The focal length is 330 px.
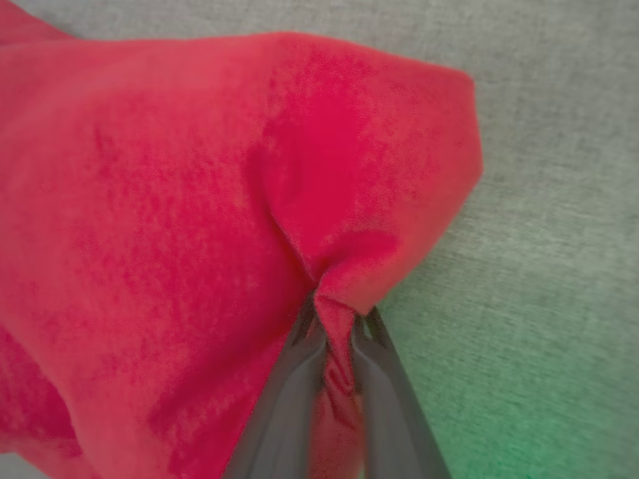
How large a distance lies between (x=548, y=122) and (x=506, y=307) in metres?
0.057

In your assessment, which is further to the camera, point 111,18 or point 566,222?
point 111,18

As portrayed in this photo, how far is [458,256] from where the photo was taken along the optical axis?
0.099 metres

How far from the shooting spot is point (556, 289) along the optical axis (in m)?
0.090

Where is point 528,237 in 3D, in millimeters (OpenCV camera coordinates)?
(61, 0, 93)

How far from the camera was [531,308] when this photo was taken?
0.300ft

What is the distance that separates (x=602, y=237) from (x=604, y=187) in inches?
0.58

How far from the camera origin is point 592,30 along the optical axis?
3.82 inches

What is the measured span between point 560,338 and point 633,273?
0.088 feet

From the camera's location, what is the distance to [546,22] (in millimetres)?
101

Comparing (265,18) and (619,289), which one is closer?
(619,289)

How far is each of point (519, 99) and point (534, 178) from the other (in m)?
0.026

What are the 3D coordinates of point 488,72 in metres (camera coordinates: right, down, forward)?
(0.054, -0.054, 0.102)

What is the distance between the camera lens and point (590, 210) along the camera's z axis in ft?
0.295

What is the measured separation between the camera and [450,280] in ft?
0.322

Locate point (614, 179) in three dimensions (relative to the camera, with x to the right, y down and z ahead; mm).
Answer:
(85, -17, 89)

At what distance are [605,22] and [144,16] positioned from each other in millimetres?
178

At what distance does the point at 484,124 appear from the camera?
0.100 metres

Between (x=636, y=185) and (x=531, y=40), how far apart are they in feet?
0.181

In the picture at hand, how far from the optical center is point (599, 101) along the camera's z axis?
0.306ft
